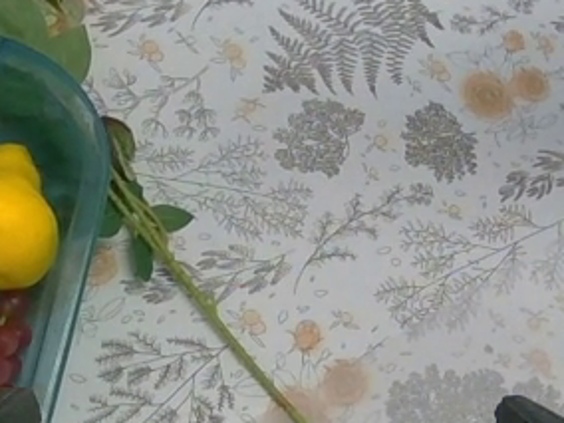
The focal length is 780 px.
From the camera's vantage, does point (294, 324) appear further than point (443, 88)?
No

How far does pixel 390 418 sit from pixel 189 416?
0.426ft

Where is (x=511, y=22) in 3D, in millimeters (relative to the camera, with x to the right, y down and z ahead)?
(179, -146, 634)

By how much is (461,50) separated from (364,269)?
0.198 metres

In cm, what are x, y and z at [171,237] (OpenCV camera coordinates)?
(-7.2, 1.7, 50.8)

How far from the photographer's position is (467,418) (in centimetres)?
50.5

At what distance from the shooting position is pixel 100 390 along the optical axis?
1.513ft

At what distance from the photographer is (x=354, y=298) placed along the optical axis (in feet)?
1.704

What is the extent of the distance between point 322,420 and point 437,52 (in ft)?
0.965

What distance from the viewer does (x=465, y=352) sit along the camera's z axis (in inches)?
20.56

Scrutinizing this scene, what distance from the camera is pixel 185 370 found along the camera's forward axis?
477 millimetres

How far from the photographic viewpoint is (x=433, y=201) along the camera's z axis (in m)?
0.560

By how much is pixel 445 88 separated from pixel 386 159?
0.263ft

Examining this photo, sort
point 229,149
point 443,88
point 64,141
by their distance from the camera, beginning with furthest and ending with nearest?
point 443,88, point 229,149, point 64,141

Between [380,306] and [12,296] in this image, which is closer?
[12,296]

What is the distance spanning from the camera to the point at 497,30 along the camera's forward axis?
629 millimetres

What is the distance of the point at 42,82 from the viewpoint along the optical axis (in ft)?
1.437

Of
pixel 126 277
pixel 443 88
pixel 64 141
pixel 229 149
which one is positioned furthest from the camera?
pixel 443 88

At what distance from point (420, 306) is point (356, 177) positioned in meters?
0.100

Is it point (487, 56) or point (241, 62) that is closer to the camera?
point (241, 62)

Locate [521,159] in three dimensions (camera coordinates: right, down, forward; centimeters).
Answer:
(17.7, -3.7, 59.0)

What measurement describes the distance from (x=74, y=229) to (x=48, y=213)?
0.025m

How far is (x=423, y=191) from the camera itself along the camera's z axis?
0.562 metres
